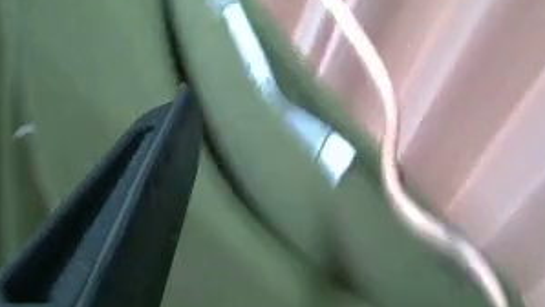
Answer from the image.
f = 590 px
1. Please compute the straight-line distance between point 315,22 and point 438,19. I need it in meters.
about 0.223 meters
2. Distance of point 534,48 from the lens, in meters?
about 0.657 meters
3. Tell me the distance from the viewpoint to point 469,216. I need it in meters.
about 0.839 meters
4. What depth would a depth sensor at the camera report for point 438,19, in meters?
about 0.735 meters
